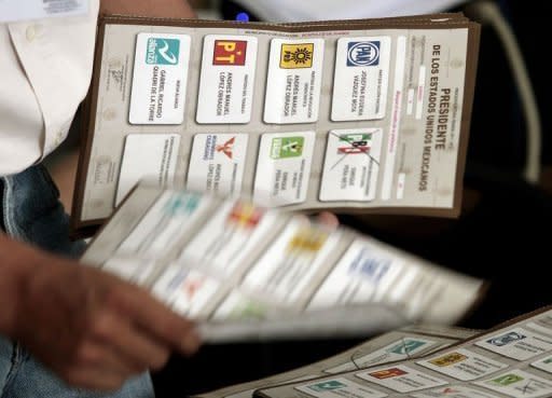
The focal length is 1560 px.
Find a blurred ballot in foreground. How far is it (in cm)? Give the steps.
Pixel: (270, 270)
Endpoints: (95, 237), (473, 305)
Size in the image = sqrt((473 - 95)^2 + (305 - 237)^2) = 384 px
Actual size ≈ 24.7 cm
Distance from the camera = focal length * actual size / size in the image = 1560 * 24.7 / 384 = 100.3 cm
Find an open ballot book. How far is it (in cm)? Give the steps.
Pixel: (283, 113)
Endpoints: (88, 117), (470, 107)
Size in the image = sqrt((470 - 88)^2 + (117 - 107)^2) = 382 px
Actual size ≈ 28.9 cm
Distance from the camera = focal length * actual size / size in the image = 1560 * 28.9 / 382 = 118.0 cm
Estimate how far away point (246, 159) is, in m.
1.175
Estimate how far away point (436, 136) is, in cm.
120.5
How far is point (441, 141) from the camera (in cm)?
120.8
